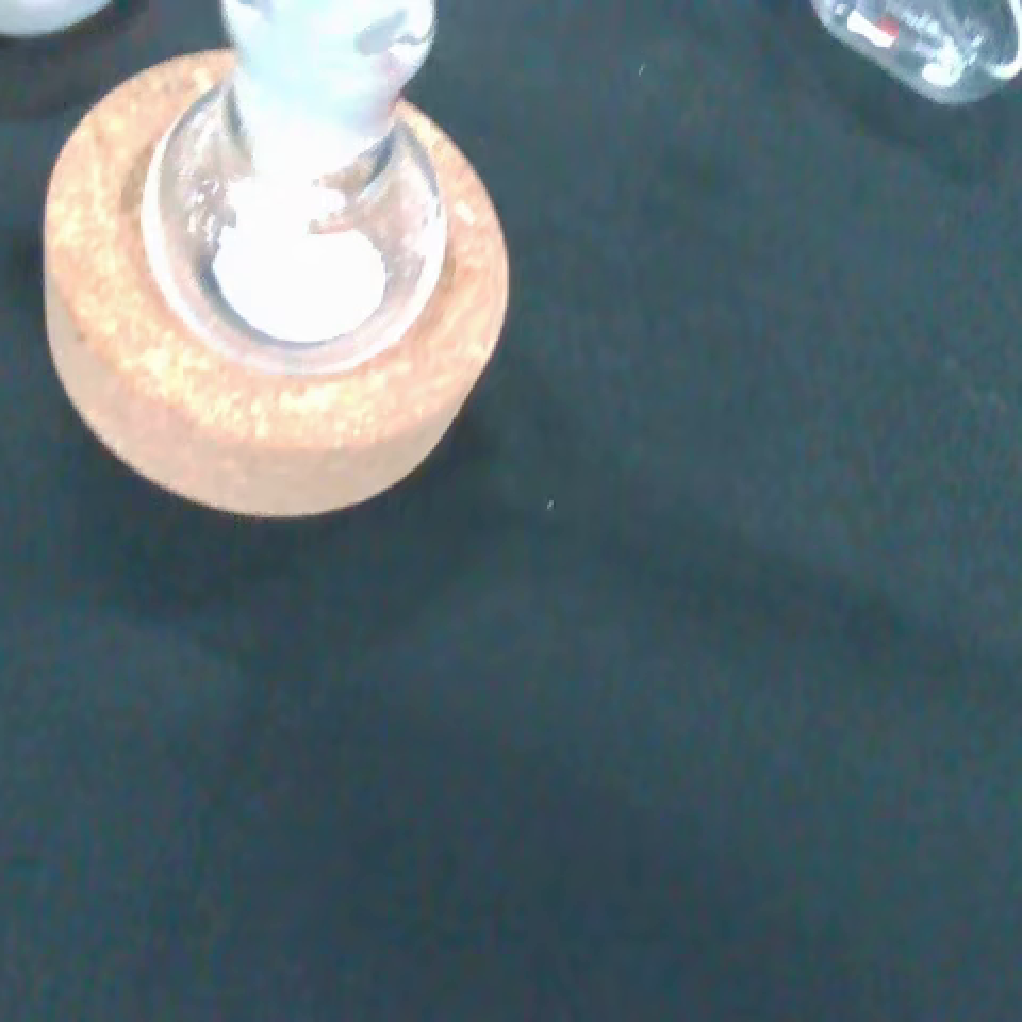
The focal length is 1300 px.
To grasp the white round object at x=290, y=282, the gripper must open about 2.7 centimetres.
